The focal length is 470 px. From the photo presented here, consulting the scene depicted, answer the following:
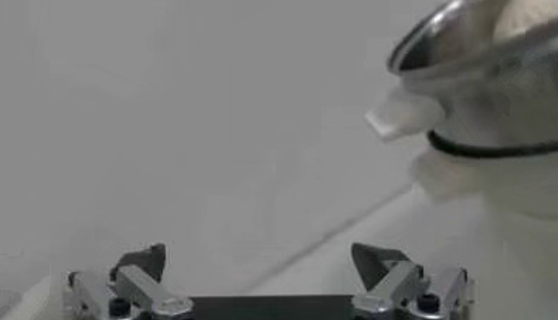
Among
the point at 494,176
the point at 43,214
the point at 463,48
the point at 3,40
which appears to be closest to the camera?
the point at 494,176

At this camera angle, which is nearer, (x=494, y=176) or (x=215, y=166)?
(x=494, y=176)

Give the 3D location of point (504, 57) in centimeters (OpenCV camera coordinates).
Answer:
(12.5, -5.7, 26.8)

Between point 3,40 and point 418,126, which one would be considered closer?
point 418,126

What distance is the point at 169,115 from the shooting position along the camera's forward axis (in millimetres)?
650

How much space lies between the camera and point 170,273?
0.703 meters

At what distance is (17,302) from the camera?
0.579 m

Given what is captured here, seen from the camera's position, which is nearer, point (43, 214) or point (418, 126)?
point (418, 126)

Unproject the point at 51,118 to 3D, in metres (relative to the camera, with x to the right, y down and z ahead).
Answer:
(-0.325, -0.059, 0.635)

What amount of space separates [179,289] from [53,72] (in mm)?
370

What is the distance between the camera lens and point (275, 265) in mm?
716

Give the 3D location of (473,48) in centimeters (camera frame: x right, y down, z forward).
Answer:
(18.2, -10.5, 45.1)

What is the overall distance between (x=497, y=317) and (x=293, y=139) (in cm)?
35.0

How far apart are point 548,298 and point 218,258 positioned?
1.436ft

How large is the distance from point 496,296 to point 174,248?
0.437 meters

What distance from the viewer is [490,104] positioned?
0.296 metres

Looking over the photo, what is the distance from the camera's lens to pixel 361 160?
68.9cm

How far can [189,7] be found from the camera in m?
0.619

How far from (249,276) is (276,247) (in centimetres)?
6.3

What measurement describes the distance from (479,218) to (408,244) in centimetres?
8.5

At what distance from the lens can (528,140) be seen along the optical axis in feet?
0.969

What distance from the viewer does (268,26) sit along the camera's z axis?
2.081 feet

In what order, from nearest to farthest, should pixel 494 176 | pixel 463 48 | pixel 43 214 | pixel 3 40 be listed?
pixel 494 176, pixel 463 48, pixel 3 40, pixel 43 214
